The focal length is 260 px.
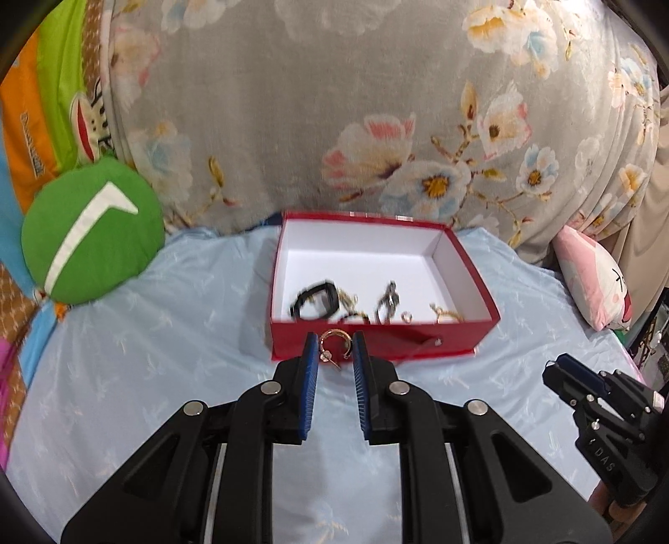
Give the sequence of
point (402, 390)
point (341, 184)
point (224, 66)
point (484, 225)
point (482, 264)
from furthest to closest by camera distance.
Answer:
point (484, 225) > point (482, 264) > point (341, 184) > point (224, 66) > point (402, 390)

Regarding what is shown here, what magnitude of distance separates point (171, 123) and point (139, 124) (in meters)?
0.088

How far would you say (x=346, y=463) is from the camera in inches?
8.97

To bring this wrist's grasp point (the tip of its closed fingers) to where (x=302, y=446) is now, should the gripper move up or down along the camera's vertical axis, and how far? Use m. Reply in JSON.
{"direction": "down", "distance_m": 0.162}

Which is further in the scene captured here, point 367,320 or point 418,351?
point 367,320

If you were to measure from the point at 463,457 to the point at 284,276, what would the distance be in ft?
1.353

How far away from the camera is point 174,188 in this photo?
466 millimetres

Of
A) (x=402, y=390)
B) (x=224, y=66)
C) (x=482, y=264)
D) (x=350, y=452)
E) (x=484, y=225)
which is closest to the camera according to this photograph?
(x=402, y=390)

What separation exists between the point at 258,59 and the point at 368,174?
31.8 centimetres

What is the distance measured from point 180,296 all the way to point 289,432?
1.357 ft

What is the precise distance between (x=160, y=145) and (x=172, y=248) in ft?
0.750

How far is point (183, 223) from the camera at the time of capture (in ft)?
1.753

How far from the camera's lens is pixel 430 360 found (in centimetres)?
35.9

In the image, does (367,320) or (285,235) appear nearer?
(367,320)

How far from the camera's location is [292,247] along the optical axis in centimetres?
50.4

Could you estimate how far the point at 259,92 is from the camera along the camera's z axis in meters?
0.353

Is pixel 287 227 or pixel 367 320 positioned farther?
pixel 287 227

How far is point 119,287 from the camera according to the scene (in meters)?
0.387

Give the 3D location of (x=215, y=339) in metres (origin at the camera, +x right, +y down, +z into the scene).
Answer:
(-0.177, 0.101, 0.343)

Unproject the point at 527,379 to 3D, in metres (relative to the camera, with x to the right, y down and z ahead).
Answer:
(0.338, 0.188, 0.326)

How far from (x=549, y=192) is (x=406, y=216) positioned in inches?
18.21

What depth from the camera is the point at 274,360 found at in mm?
335

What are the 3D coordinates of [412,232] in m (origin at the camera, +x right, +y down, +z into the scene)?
(0.156, -0.078, 0.496)

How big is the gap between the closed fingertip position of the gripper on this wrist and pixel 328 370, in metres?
0.224

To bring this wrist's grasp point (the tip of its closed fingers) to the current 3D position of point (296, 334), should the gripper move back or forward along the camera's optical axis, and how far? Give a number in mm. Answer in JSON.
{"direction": "forward", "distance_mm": 167}

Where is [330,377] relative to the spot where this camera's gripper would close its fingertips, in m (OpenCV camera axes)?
(-0.005, 0.106, 0.192)

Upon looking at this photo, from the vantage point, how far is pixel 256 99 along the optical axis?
1.187 ft
